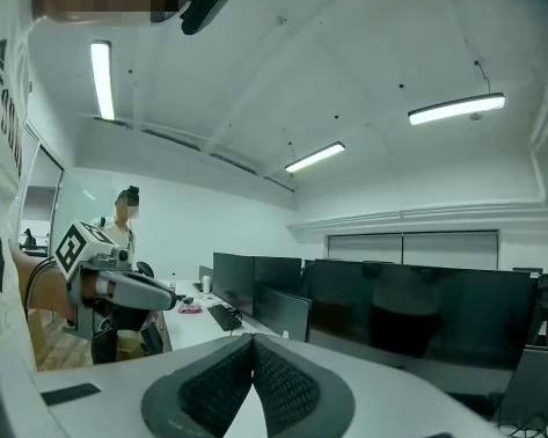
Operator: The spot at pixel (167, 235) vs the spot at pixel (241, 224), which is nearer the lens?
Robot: the spot at pixel (167, 235)
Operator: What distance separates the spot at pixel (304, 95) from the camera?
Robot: ~2.48 m
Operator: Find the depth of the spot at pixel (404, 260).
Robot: ~3.13 m
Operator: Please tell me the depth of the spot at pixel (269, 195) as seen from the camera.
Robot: ~4.62 m
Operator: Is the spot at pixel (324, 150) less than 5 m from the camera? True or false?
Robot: true
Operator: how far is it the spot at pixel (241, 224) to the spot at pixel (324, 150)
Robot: ~2.27 m
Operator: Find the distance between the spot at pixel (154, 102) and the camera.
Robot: ~2.44 m
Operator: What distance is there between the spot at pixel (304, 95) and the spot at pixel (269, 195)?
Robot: ~2.56 m
